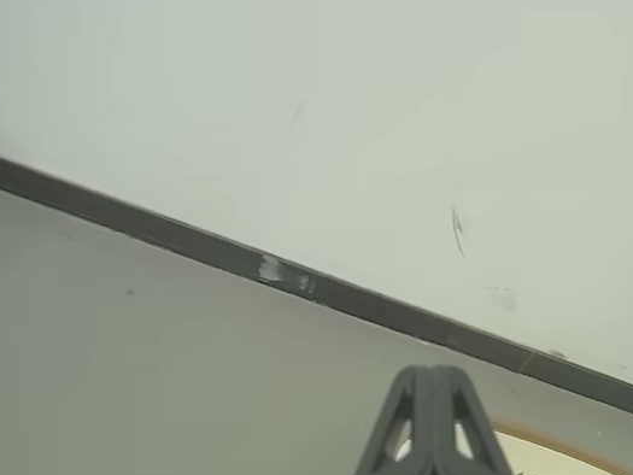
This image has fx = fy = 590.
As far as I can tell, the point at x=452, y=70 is 56.0 centimeters from the camera.
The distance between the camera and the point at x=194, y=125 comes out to 68.2 centimeters.
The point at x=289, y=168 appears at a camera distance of 67.5 centimeters.
